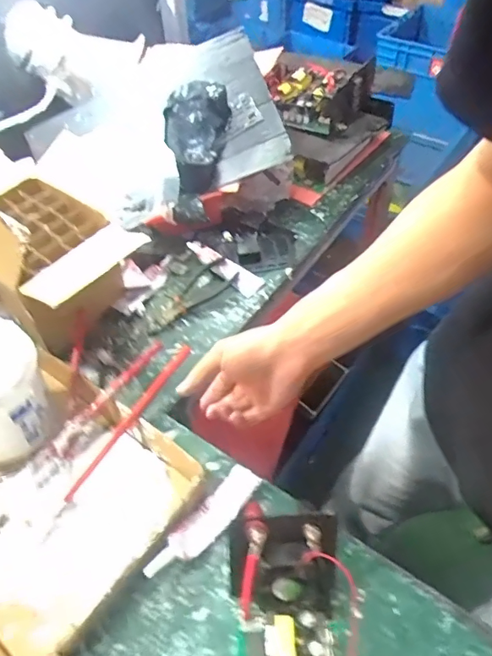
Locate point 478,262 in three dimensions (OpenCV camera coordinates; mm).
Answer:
(188, -53, 384)

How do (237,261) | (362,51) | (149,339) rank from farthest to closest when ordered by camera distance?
1. (362,51)
2. (237,261)
3. (149,339)

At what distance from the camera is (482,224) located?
37.6cm

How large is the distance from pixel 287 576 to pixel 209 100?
0.71 meters

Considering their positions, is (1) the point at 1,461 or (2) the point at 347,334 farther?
(1) the point at 1,461

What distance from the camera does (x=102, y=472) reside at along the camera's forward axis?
52.1 centimetres

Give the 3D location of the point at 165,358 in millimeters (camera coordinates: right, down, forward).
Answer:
(-108, 41, 640)

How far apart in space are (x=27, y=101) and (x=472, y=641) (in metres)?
1.23

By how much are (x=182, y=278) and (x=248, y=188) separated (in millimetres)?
186

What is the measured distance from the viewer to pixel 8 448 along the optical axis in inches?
20.89

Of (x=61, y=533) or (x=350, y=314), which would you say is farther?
(x=61, y=533)

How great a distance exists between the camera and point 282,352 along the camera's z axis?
0.44 m

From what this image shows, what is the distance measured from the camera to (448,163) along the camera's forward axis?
43.92 inches

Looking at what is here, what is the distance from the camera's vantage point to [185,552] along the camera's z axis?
458 mm

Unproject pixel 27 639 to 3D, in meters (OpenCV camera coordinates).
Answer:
(-0.197, 0.280, 0.429)

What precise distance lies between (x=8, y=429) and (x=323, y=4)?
7.225 ft

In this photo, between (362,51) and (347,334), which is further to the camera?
(362,51)

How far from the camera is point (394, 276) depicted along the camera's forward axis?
405 millimetres

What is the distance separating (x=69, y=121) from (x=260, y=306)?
53.7 centimetres

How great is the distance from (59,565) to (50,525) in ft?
0.13

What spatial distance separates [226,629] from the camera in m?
0.44

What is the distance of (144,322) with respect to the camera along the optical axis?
677mm

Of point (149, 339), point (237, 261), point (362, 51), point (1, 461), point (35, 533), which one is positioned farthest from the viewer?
point (362, 51)
